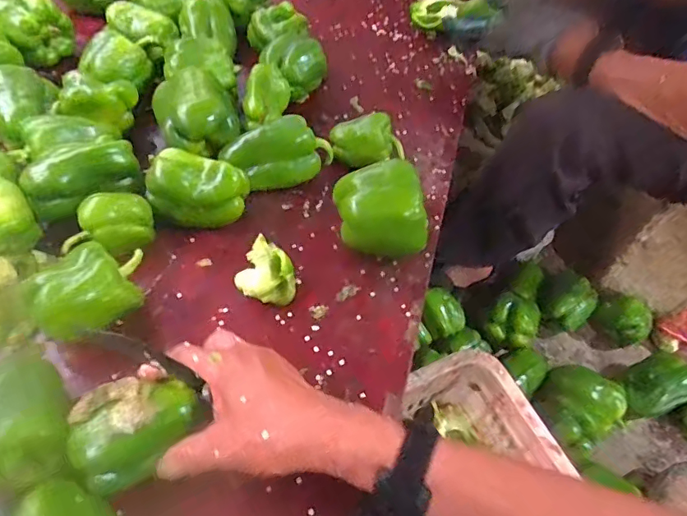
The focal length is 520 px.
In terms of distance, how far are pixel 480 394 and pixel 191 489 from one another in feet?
1.220

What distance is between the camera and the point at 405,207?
1.703 ft

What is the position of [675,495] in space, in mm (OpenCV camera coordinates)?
(473, 339, 742)

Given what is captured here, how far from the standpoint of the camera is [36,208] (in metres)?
0.530

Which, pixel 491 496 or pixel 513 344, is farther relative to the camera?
pixel 513 344

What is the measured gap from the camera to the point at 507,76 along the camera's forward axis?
0.928 metres

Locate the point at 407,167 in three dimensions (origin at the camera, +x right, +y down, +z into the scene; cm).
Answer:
(6.7, -9.5, 54.6)

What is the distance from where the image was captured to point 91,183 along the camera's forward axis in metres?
0.541

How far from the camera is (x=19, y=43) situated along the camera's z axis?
0.712 m

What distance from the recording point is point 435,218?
62.1 cm

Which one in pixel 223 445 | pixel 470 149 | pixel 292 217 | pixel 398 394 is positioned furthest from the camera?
pixel 470 149

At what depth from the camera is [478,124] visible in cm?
94.0

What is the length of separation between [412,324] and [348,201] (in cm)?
14.3

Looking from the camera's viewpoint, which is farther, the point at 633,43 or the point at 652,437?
the point at 633,43

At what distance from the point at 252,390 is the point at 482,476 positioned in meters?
0.163

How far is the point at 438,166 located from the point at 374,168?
157mm

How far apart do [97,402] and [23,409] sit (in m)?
0.058

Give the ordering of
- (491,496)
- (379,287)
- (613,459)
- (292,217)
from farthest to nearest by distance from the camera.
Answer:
(613,459)
(292,217)
(379,287)
(491,496)

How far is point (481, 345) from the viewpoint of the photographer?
866 millimetres

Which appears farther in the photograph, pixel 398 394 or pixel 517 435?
pixel 517 435

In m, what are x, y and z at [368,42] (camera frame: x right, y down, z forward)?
(0.041, -0.355, 0.857)

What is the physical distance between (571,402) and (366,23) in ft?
2.335

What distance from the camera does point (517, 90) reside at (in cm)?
92.1
